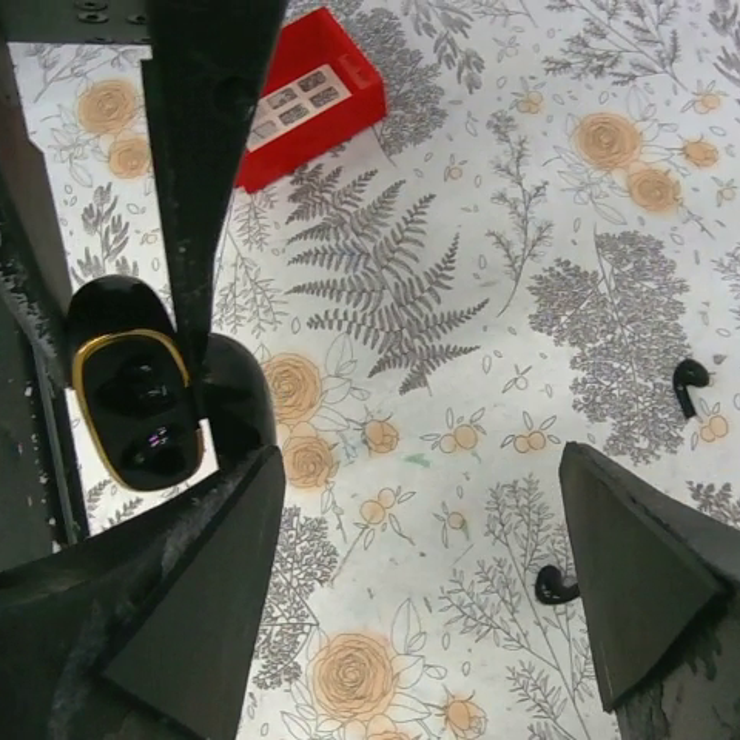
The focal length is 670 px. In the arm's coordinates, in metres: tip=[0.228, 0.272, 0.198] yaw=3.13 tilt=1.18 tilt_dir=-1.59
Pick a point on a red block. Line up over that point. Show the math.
Red block: pixel (324, 91)
Where the gripper would land: (425, 530)
Gap right in the image ≈ -0.059 m
Gap up in the image ≈ 0.260 m
Image right, in the arm's axes = (cos(yaw), sin(yaw)) = (cos(3.13), sin(3.13)) = (-1.000, 0.012)
Image up, in the arm's axes = (-sin(yaw), cos(yaw)) = (-0.012, -1.000)
Move = gap right * image right + gap up * image up = -0.059 * (-1.000, 0.012) + 0.260 * (-0.012, -1.000) = (0.056, -0.261) m
Target = tip + move = (0.228, 0.272) + (0.056, -0.261) = (0.284, 0.011) m
Length of the move = sqrt(0.056^2 + (-0.261)^2) = 0.267 m
Lined up before the move (within 0.02 m)? 0.267 >= 0.02, so no
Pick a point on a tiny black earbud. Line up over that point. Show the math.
Tiny black earbud: pixel (692, 373)
Where the gripper would land: (425, 530)
Gap right in the image ≈ 0.140 m
Gap up in the image ≈ 0.077 m
Image right, in the arm's axes = (cos(yaw), sin(yaw)) = (cos(3.13), sin(3.13)) = (-1.000, 0.012)
Image up, in the arm's axes = (-sin(yaw), cos(yaw)) = (-0.012, -1.000)
Move = gap right * image right + gap up * image up = 0.140 * (-1.000, 0.012) + 0.077 * (-0.012, -1.000) = (-0.141, -0.075) m
Target = tip + move = (0.228, 0.272) + (-0.141, -0.075) = (0.087, 0.197) m
Length of the move = sqrt((-0.141)^2 + (-0.075)^2) = 0.160 m
Lined up before the move (within 0.02 m)? 0.160 >= 0.02, so no
